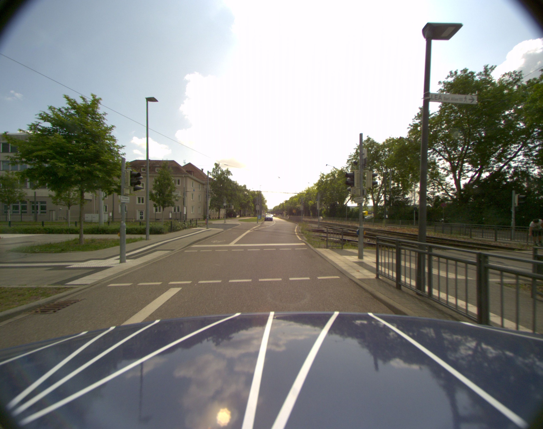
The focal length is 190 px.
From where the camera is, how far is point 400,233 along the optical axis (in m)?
13.5

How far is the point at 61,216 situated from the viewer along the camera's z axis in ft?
135

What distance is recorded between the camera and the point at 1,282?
4928 mm

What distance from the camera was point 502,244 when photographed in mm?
9051

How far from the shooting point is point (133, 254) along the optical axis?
8.24 metres

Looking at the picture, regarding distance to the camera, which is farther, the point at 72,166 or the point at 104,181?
the point at 104,181

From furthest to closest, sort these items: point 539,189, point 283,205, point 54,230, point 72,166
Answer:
point 283,205, point 539,189, point 54,230, point 72,166

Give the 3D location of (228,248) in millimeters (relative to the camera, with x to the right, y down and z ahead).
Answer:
(-2198, 1592, 9553)

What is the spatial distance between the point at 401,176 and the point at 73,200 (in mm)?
53660

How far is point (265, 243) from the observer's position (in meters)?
10.8

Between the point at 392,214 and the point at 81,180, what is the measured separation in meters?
44.6

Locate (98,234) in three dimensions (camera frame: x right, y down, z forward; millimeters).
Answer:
(-13198, 1339, 14467)

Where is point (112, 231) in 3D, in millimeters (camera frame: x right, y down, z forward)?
(-12182, 1109, 14531)

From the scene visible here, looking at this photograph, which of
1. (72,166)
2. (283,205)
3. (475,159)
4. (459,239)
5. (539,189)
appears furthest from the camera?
(283,205)

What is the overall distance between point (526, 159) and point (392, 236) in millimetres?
19876

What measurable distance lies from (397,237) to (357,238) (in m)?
2.79

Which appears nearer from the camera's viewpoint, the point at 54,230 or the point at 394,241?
the point at 394,241

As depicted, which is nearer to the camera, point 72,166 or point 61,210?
point 72,166

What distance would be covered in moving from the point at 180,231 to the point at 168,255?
919 cm

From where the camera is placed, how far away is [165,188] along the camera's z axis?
59.1 feet

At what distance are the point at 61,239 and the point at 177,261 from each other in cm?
1117

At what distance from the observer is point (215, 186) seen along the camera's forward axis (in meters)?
51.6

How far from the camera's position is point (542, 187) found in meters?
17.8
